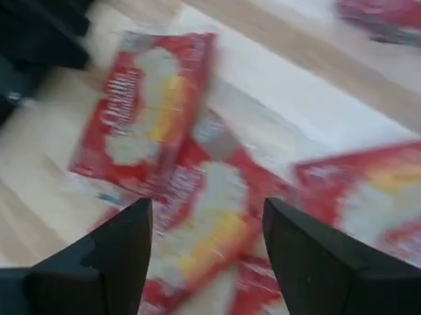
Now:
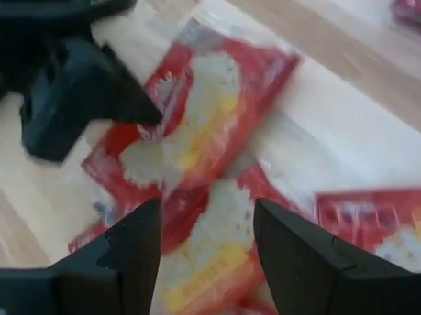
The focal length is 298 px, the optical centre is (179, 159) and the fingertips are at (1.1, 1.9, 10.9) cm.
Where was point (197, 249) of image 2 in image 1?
[199, 220]
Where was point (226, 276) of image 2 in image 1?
[226, 239]
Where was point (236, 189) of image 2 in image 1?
[226, 168]
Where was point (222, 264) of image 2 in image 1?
[222, 230]
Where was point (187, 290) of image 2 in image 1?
[195, 254]
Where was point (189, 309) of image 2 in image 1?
[199, 268]
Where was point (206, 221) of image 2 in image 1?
[204, 197]
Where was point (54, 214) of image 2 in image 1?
[70, 210]
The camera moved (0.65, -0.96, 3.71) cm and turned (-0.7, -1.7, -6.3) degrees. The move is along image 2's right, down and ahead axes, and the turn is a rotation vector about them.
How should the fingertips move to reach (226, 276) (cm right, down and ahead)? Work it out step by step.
In image 1: (226, 239)
Lens distortion: small
With the camera's turn undone = (226, 239) rotated by (0.7, 1.7, 6.3) degrees = (226, 241)
Disparity in y = 241 - 276 = -35 px
Pixels from centre = 241 - 159 = 82 px
Depth = (focal length × move down - pixels from centre × move ahead) / disparity = (298 × (-0.96) - 82 × 3.71) / (-35) = (-286.08 - 304.22) / (-35) = -590.3 / (-35) = 16.9 cm
Right of the camera = (x - centre x) × depth / focal length = (226 - 179) × 16.9 / 298 = 2.7 cm
Down from the camera = (y - centre y) × depth / focal length = (276 - 159) × 16.9 / 298 = 6.6 cm
Offset = (right, down, depth) - fingertips = (2.7, 6.6, 16.9) - (1.1, 1.9, 10.9) = (1.6, 4.7, 6.0) cm
Would closing now pinch that exact spot? no
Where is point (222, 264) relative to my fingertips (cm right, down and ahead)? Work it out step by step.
In image 1: (222, 230)
Lens distortion: small
With the camera's turn undone = (222, 230) rotated by (0.7, 1.7, 6.3) degrees = (223, 231)
Disparity in y = 231 - 264 = -33 px
Pixels from centre = 231 - 159 = 72 px
Depth = (focal length × move down - pixels from centre × move ahead) / disparity = (298 × (-0.96) - 72 × 3.71) / (-33) = (-286.08 - 267.12) / (-33) = -553.2 / (-33) = 16.8 cm
Right of the camera = (x - centre x) × depth / focal length = (222 - 179) × 16.8 / 298 = 2.4 cm
Down from the camera = (y - centre y) × depth / focal length = (264 - 159) × 16.8 / 298 = 5.9 cm
Offset = (right, down, depth) - fingertips = (2.4, 5.9, 16.8) - (1.1, 1.9, 10.9) = (1.3, 4.0, 5.9) cm
Would closing now pinch that exact spot? no
